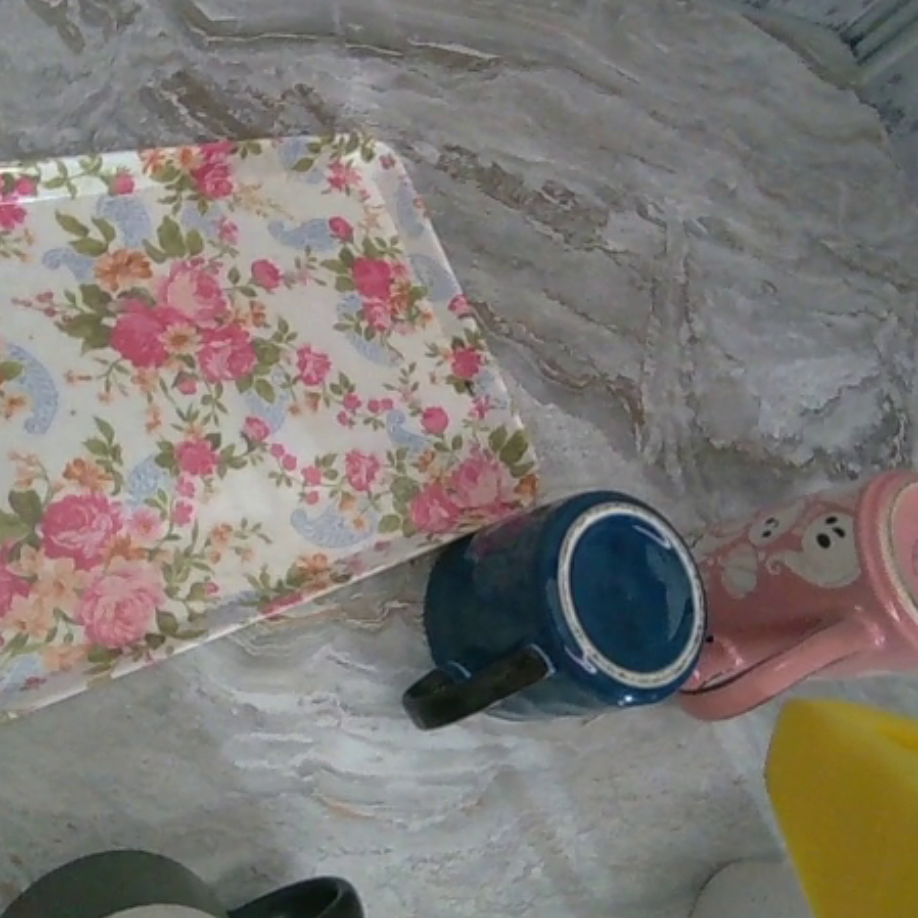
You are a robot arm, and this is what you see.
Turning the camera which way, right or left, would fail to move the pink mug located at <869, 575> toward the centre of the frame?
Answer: left
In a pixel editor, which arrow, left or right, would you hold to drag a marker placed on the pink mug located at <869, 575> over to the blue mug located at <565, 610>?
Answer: left
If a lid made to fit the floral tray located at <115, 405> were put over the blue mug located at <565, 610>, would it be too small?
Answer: no
